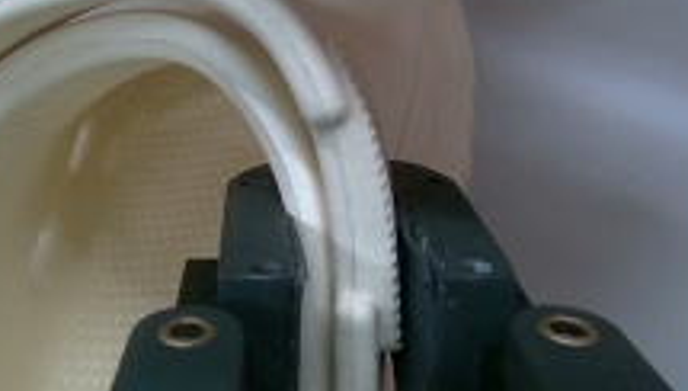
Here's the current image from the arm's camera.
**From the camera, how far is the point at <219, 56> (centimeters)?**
9cm

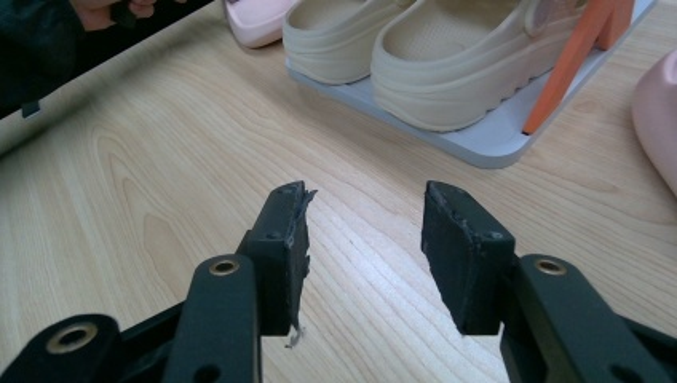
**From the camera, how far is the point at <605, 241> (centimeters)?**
18cm

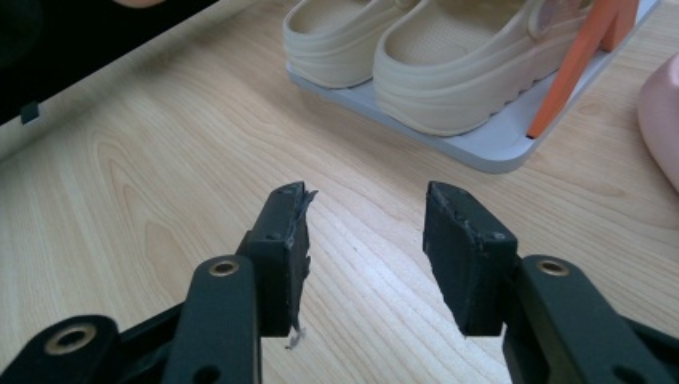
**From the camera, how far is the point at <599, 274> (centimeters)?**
18cm

